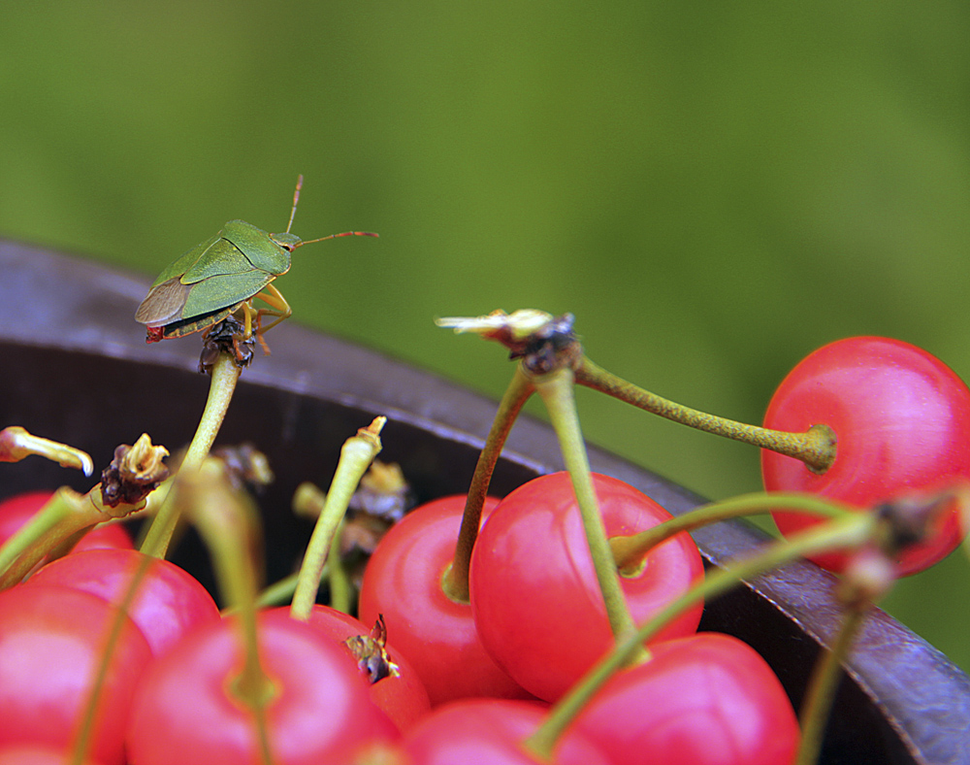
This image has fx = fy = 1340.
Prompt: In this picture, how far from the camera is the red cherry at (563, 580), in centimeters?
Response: Depth: 10.1 cm.

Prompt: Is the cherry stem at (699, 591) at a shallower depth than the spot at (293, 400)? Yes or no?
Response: Yes

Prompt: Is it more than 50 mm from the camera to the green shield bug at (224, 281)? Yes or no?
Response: Yes

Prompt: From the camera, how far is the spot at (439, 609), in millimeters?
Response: About 118 mm from the camera.

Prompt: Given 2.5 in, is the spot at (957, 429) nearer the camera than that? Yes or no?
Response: No

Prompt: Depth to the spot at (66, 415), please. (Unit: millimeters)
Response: I'd estimate 146 mm.

